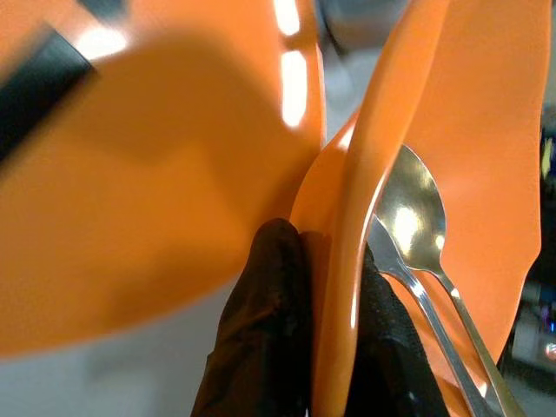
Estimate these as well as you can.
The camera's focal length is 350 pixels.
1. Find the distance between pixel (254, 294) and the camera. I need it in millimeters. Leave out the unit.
64
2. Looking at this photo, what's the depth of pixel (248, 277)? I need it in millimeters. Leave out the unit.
72
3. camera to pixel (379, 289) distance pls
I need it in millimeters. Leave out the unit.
70
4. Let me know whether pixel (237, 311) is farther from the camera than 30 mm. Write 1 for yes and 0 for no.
1
